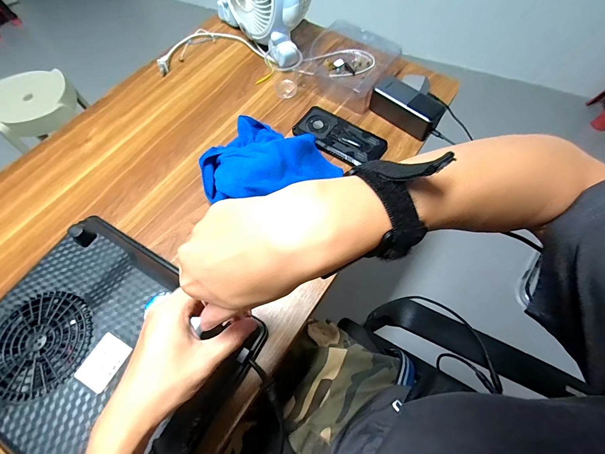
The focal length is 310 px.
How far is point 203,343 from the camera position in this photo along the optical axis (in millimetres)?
266

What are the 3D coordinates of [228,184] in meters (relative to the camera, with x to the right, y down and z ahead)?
(-0.112, -0.065, 0.464)

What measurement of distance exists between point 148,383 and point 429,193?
25.5cm

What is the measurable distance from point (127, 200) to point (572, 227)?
22.79 inches

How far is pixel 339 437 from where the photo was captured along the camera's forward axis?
47.0 centimetres

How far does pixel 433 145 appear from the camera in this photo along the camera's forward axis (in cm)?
55.8

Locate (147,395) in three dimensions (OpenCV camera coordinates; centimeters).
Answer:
(-12.2, 13.2, 24.0)

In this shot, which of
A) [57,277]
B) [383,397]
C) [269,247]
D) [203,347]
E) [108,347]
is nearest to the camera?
[269,247]

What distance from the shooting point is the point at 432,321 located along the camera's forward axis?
1.667 feet

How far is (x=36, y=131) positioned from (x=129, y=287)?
0.984m

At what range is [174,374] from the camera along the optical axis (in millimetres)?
246

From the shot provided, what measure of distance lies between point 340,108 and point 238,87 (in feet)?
0.719

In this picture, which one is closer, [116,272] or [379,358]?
[116,272]

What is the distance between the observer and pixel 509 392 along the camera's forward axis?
0.457m

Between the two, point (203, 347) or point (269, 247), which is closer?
point (269, 247)

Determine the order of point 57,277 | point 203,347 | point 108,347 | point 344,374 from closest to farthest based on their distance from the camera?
point 203,347, point 108,347, point 57,277, point 344,374

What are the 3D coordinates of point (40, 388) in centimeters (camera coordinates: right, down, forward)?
(-30.2, 18.6, 35.1)

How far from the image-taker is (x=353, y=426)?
1.553 feet

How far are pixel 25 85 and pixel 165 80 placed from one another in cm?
80.7

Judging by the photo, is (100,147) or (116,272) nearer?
(116,272)

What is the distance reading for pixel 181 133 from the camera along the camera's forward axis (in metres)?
0.580

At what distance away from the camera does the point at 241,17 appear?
0.669m

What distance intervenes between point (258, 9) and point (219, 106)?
208mm
